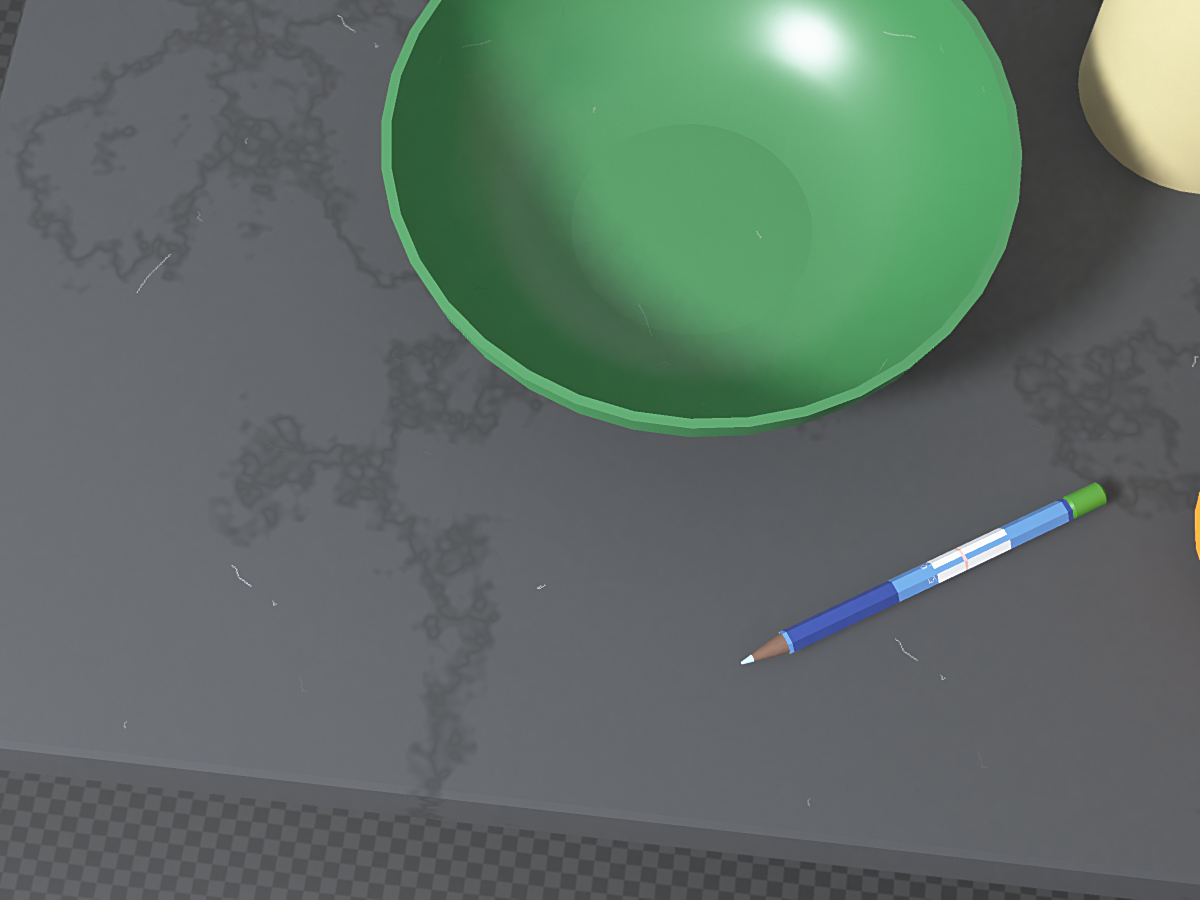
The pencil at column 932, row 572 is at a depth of 66cm.
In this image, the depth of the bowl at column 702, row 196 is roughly 71cm.
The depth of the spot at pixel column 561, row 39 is 72cm.
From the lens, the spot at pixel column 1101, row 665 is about 65cm away.
